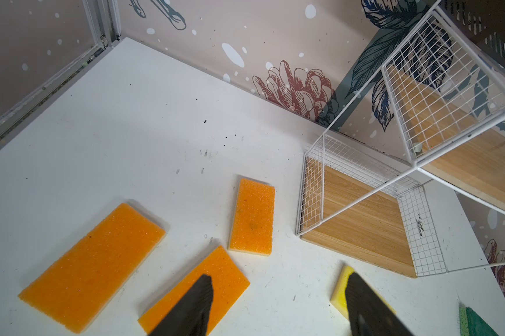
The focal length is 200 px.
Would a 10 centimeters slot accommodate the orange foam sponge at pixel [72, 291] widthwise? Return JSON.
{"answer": true}
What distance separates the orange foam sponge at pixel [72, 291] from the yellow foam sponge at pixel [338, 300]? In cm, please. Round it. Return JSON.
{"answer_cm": 35}
